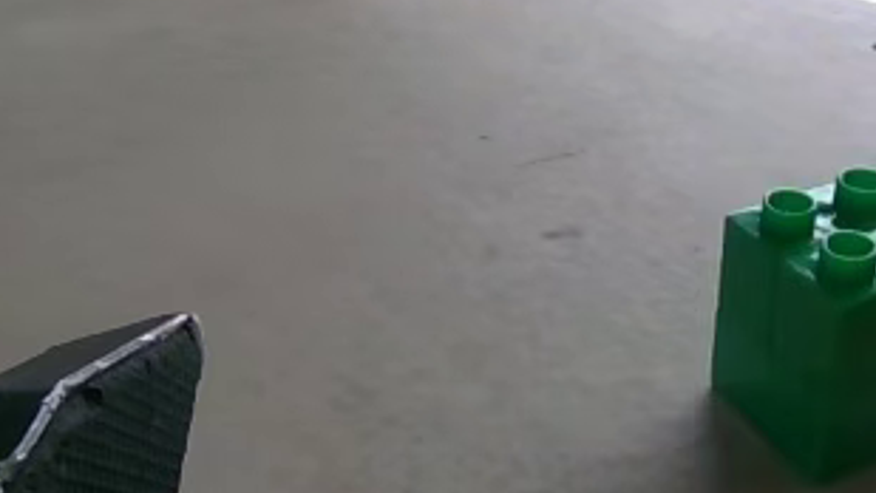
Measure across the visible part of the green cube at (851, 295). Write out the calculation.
Physical size: about 5.2 cm
Endpoints: (834, 476), (863, 172)
Size in the image = sqrt((863 - 834)^2 + (476 - 172)^2) = 305 px
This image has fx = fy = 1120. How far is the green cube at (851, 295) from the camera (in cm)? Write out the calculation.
Depth = focal length * physical size / size in the image = 1120 * 5.2 / 305 = 19.1 cm
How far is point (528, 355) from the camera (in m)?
0.22
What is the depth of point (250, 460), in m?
0.20
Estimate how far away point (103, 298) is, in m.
0.24
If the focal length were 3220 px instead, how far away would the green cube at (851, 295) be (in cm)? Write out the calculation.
Depth = focal length * physical size / size in the image = 3220 * 5.2 / 305 = 54.9 cm
